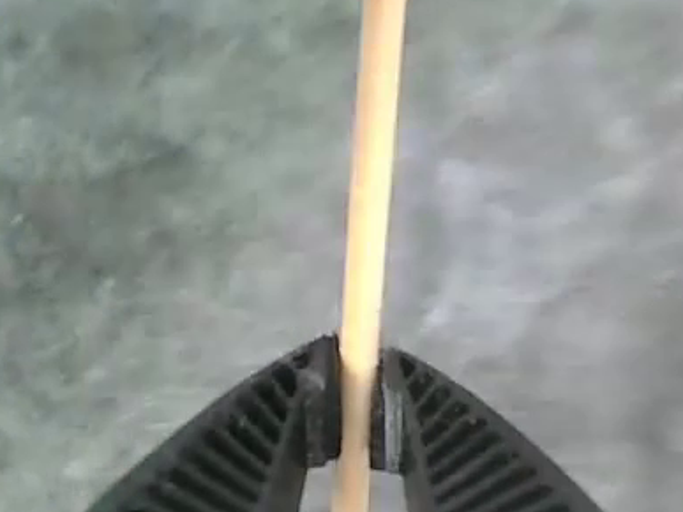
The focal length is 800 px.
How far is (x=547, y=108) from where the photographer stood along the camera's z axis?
17.7cm

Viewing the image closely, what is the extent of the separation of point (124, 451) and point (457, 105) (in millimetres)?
102

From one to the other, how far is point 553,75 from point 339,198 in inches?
2.19

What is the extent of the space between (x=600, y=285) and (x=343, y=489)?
0.080 meters

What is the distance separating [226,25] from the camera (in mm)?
168

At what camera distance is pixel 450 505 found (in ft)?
0.317

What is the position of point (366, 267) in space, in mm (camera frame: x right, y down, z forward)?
(4, 2, 128)

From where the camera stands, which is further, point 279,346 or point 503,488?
point 279,346

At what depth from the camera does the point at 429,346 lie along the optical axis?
17.5 cm

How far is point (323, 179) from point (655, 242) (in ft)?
0.254

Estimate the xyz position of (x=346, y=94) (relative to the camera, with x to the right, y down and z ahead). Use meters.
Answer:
(0.001, -0.035, 0.172)

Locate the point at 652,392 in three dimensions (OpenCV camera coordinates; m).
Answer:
(0.072, 0.032, 0.182)

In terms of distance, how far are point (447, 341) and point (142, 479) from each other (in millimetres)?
90

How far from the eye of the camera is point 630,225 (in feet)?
0.589

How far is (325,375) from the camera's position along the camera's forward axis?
0.124m

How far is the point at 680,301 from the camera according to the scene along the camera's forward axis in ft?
0.595

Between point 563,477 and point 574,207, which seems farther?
point 574,207

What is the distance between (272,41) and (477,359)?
0.082 m

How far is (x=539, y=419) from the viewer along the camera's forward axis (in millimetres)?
179

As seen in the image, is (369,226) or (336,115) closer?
(369,226)

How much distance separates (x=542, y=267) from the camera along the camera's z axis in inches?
7.00
